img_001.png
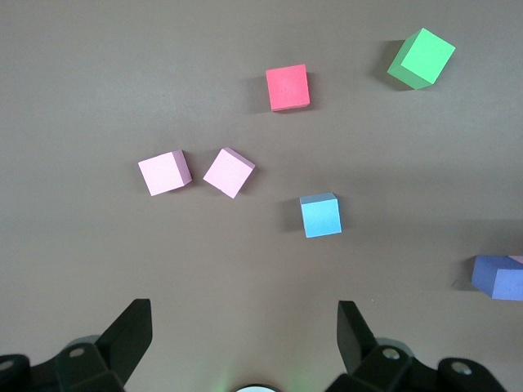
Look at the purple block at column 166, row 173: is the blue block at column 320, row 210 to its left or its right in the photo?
Right
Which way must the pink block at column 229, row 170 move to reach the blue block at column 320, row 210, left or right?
Right
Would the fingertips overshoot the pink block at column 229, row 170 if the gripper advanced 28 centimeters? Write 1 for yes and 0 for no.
0
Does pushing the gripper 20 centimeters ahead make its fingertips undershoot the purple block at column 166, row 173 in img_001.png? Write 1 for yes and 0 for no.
1
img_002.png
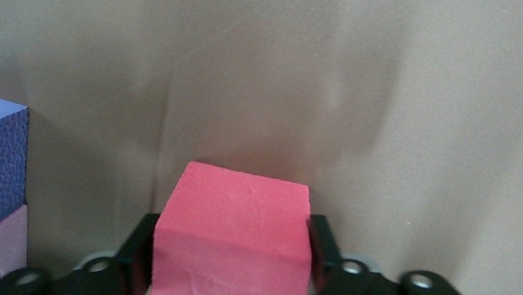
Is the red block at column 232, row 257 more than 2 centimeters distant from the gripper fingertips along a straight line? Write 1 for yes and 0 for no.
1
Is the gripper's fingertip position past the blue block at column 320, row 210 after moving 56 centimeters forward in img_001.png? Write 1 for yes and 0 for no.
1
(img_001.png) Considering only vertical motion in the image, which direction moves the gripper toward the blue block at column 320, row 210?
Up
